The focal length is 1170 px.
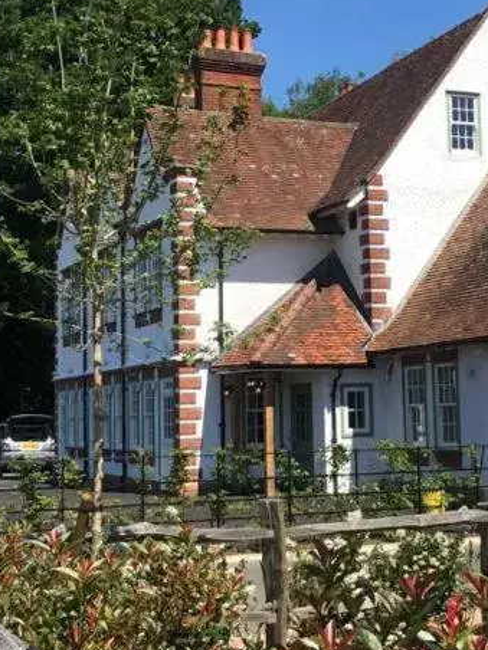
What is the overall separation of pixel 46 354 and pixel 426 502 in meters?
33.6

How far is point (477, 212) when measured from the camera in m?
27.1

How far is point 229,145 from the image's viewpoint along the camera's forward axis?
2764 centimetres

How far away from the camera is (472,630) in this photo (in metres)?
3.40

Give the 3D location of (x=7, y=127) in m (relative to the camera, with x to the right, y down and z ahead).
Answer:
(-2.01, -1.70, 10.19)

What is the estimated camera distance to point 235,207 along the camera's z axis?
1094 inches

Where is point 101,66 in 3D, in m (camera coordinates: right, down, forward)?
(-1.13, -2.07, 9.43)

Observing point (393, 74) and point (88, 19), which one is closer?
point (88, 19)

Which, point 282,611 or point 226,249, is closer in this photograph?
point 282,611

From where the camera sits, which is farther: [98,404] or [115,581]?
[98,404]

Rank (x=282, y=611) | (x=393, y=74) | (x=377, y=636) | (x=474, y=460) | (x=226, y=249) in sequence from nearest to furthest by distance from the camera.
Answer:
1. (x=377, y=636)
2. (x=282, y=611)
3. (x=226, y=249)
4. (x=474, y=460)
5. (x=393, y=74)

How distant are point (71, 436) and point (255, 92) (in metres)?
13.7

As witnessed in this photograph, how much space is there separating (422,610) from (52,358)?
48.2 meters

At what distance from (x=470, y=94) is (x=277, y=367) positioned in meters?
8.22

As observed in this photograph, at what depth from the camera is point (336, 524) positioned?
10079 millimetres

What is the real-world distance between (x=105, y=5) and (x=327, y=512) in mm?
11813

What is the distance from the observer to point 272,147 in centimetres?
3030

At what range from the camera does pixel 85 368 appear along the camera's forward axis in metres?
35.7

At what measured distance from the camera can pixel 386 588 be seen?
4.48 meters

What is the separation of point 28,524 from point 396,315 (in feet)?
60.1

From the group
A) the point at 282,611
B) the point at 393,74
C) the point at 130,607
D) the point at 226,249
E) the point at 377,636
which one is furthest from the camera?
the point at 393,74

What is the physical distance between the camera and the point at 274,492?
23.1 metres

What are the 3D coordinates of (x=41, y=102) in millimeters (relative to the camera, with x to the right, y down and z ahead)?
(-1674, -1850, 9850)
